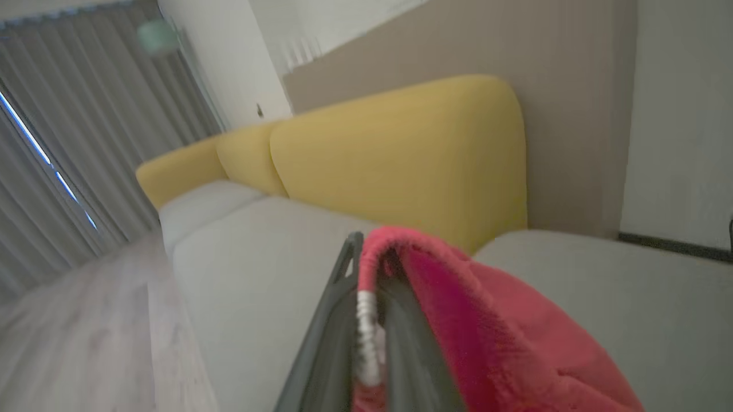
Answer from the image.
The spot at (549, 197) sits 80.2 centimetres from the camera.
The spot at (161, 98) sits 279.3 centimetres from the camera.
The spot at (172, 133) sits 290.3 centimetres from the camera.
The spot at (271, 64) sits 159.1 centimetres from the camera.
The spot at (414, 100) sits 67.4 centimetres from the camera.
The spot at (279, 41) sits 156.1 centimetres from the camera.
